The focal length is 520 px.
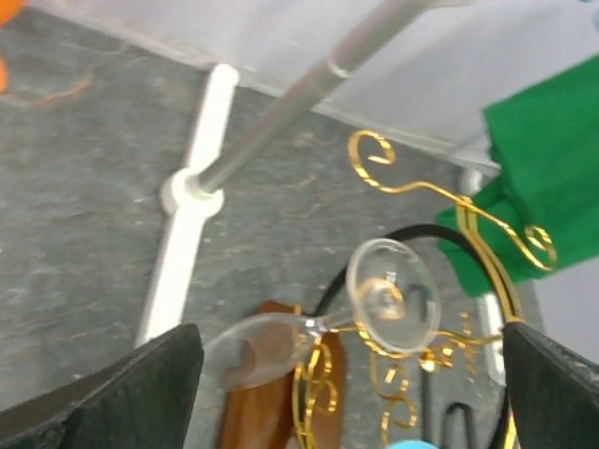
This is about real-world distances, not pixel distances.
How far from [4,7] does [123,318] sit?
0.860 ft

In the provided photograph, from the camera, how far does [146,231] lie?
1.770 ft

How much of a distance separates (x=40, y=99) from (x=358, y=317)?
1.344ft

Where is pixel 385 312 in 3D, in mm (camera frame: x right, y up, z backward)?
(51, -51, -301)

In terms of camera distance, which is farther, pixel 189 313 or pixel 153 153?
pixel 153 153

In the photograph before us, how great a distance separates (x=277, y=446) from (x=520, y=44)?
56.5 cm

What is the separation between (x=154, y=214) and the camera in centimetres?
55.2

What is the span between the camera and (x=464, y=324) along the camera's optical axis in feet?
2.446

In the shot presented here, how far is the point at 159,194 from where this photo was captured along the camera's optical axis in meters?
0.564

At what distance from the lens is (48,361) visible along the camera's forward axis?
0.447m

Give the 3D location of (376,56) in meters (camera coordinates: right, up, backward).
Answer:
(0.098, 0.210, -0.663)

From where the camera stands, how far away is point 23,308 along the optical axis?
1.486 ft

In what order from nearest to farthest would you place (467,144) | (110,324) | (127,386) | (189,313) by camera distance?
(127,386) → (110,324) → (189,313) → (467,144)

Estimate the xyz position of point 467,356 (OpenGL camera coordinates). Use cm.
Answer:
(24.3, -19.1, -72.6)

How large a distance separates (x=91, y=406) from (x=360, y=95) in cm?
69.1

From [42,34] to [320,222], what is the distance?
357 mm

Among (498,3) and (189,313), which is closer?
(189,313)

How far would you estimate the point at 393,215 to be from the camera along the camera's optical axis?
0.761 meters

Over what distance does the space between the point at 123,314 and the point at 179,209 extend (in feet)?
0.384

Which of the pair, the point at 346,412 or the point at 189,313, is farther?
the point at 346,412

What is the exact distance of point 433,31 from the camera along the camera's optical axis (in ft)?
2.059

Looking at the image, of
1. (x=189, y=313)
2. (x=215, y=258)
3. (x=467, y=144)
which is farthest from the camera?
(x=467, y=144)

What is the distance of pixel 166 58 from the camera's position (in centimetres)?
63.8
